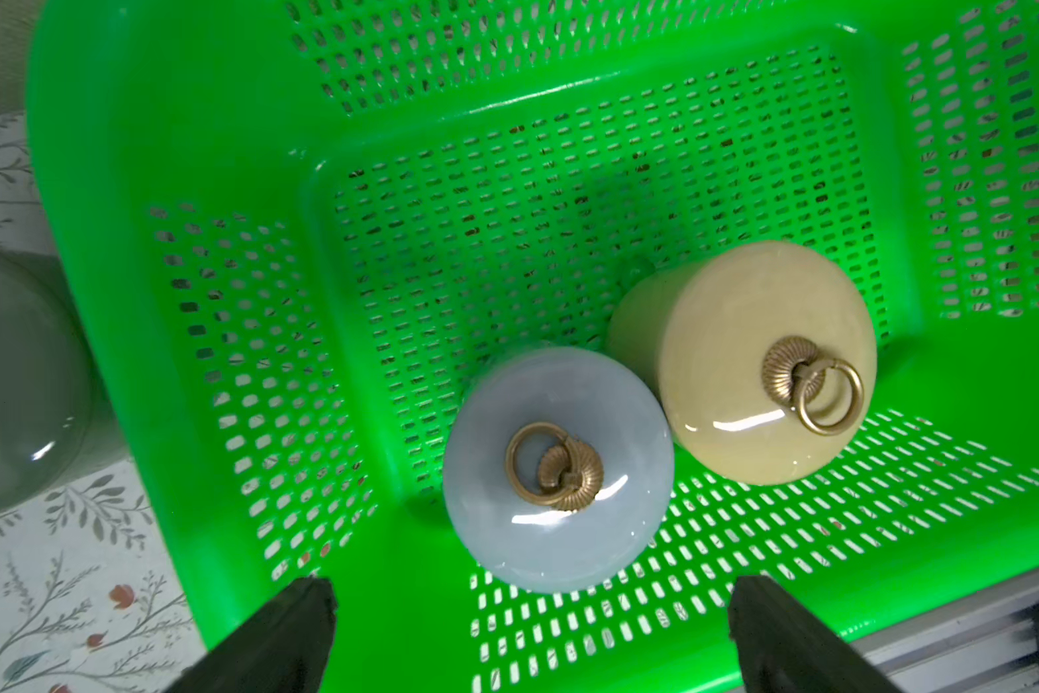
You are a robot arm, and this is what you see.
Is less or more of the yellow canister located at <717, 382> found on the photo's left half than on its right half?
less

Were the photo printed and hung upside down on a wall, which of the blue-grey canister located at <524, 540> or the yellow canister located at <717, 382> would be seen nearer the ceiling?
the blue-grey canister

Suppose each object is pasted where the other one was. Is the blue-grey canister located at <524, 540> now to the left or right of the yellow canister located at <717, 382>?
right

